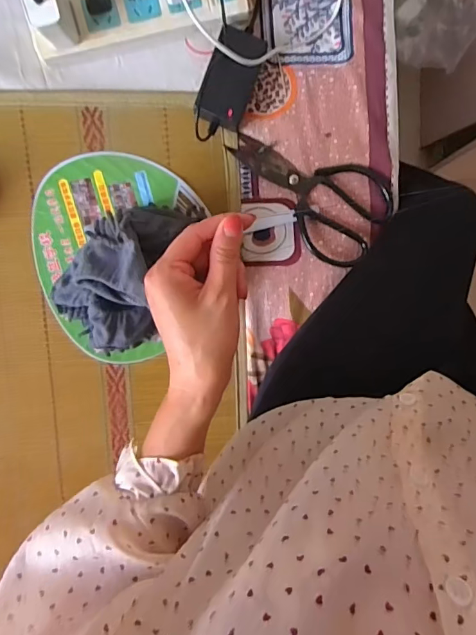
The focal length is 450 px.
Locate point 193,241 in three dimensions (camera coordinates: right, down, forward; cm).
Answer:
(-3.0, -5.0, 29.7)

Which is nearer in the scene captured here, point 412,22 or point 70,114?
point 70,114

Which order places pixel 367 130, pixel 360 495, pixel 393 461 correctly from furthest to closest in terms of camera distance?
pixel 367 130 > pixel 393 461 > pixel 360 495

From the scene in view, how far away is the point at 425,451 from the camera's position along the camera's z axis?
0.296 metres

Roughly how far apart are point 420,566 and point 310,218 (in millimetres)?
377

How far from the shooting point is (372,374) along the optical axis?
1.644 ft

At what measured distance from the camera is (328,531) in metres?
0.216

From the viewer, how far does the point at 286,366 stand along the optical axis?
485 mm

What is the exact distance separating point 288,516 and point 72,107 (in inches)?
17.85

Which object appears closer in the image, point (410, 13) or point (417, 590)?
point (417, 590)

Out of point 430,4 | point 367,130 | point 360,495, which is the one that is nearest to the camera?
point 360,495

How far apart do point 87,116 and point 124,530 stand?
40.9 cm

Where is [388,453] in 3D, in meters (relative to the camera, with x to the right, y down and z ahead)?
(0.096, 0.087, 0.287)

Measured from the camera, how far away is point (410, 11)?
0.780 meters

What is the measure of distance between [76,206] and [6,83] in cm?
14.3

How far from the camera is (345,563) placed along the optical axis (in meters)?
0.199

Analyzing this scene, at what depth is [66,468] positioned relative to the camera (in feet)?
1.795

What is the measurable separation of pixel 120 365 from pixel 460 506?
383mm

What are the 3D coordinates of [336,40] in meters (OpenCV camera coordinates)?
(0.107, -0.301, 0.478)

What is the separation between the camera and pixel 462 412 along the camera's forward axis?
327 millimetres

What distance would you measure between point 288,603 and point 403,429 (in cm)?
15.7

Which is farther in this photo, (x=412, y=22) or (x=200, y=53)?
(x=412, y=22)

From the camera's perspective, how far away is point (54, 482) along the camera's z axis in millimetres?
541
